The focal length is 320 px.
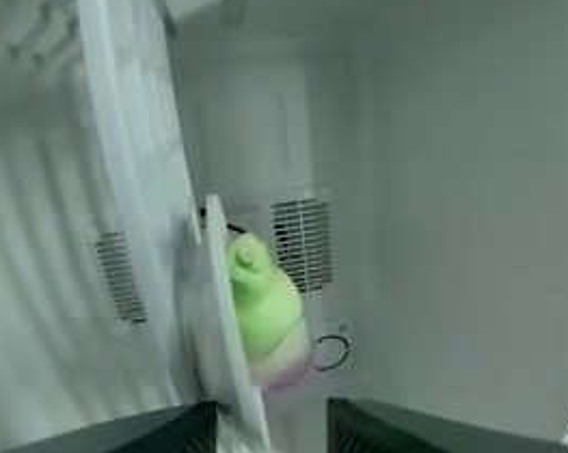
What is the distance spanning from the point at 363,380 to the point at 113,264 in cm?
26.7

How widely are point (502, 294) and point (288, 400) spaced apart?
10.03 inches

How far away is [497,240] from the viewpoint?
14.0 centimetres

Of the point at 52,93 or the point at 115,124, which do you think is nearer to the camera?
the point at 115,124

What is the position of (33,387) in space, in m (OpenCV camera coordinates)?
(-0.260, 0.166, 0.266)

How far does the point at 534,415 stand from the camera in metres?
0.128

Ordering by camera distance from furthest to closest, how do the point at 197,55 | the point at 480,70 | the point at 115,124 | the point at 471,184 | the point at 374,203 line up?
the point at 374,203 → the point at 197,55 → the point at 471,184 → the point at 480,70 → the point at 115,124

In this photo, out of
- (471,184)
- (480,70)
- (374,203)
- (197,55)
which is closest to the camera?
(480,70)

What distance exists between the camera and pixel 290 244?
0.900 feet

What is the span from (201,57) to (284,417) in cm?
33.4

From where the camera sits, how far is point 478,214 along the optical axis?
0.488 feet

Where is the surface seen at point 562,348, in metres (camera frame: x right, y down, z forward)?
(0.122, 0.052, 0.113)

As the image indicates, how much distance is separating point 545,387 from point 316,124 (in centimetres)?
22.1

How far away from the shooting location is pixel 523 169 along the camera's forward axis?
0.119 m

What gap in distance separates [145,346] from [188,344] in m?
0.211

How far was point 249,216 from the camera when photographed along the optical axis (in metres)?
0.260

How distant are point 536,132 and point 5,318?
40.1 cm

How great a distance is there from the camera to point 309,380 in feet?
1.064

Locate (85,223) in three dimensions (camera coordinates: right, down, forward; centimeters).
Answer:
(-15.8, -0.4, 23.6)

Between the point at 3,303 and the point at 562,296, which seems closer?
the point at 562,296

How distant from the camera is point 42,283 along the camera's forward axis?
0.243 m

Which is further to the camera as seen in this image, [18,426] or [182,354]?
[18,426]

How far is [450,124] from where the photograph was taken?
154mm
